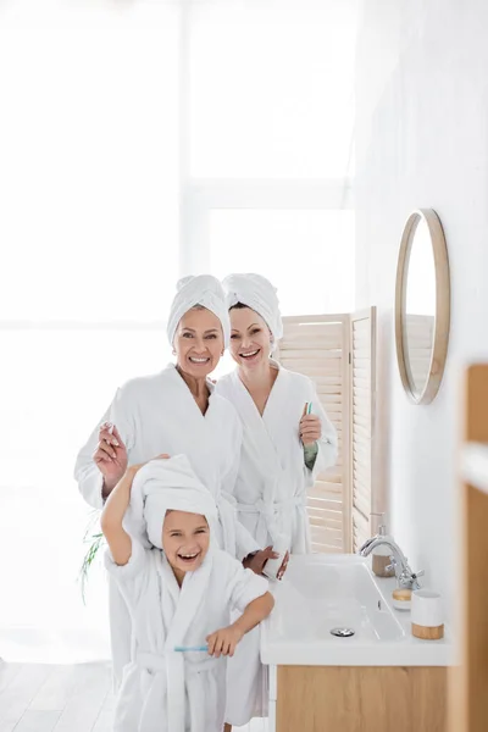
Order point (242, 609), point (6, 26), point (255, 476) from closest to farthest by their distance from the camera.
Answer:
1. point (242, 609)
2. point (255, 476)
3. point (6, 26)

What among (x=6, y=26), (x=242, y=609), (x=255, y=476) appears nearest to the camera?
(x=242, y=609)

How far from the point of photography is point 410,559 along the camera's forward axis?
237cm

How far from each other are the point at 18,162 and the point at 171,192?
713 millimetres

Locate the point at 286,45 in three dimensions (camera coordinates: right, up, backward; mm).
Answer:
(189, 1435, -3721)

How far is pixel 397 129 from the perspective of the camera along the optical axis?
2.52 meters

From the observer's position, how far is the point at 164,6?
3633 mm

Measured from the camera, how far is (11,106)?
12.5 ft

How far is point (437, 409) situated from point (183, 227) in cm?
209

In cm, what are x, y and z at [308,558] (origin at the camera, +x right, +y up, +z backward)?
(19, -56, -243)

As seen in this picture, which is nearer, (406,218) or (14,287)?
(406,218)

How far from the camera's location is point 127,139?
3.83m

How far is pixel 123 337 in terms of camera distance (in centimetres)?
383

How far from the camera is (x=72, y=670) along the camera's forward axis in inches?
144

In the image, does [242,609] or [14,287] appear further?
[14,287]

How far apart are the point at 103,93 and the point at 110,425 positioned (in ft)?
7.23

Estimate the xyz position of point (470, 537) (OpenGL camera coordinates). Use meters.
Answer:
(0.21, -0.16, -0.78)

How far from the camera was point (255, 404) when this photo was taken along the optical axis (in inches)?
105

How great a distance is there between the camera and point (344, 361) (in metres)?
3.32

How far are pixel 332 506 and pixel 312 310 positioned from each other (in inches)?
36.8

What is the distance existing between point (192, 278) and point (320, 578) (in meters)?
0.91

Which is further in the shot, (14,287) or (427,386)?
(14,287)

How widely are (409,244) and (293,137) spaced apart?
5.48 feet
